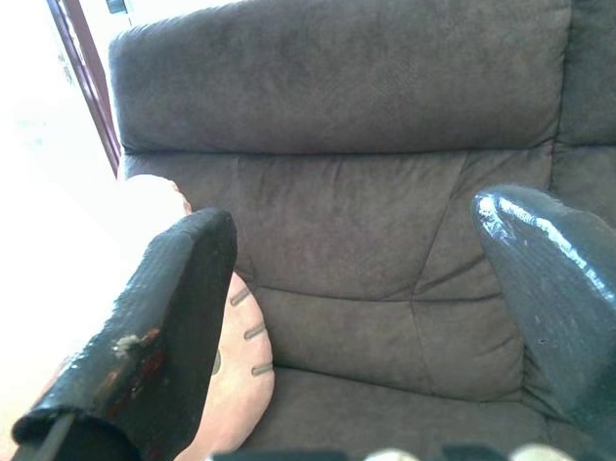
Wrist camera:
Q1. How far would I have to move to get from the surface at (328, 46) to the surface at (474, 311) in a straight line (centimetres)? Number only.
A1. 35.7

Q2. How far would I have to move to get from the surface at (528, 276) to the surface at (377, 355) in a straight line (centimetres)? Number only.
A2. 45.9

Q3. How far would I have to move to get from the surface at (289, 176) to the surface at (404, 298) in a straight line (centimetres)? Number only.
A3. 21.9

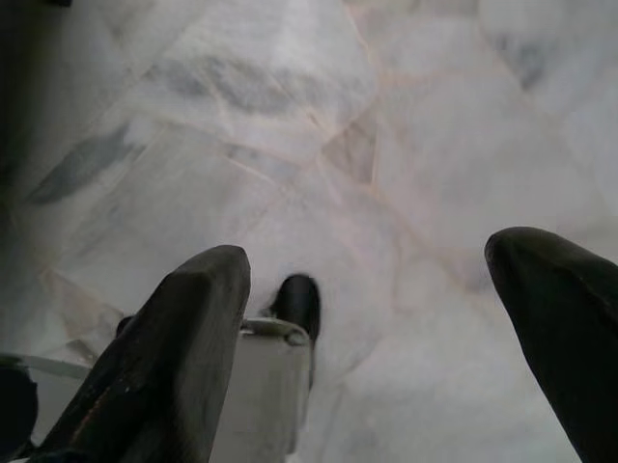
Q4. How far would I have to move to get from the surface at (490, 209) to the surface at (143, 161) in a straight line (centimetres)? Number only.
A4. 58.1

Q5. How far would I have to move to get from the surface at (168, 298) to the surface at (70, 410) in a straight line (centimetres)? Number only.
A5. 2.1

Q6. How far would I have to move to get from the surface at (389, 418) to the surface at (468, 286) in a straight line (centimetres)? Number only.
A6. 24.7

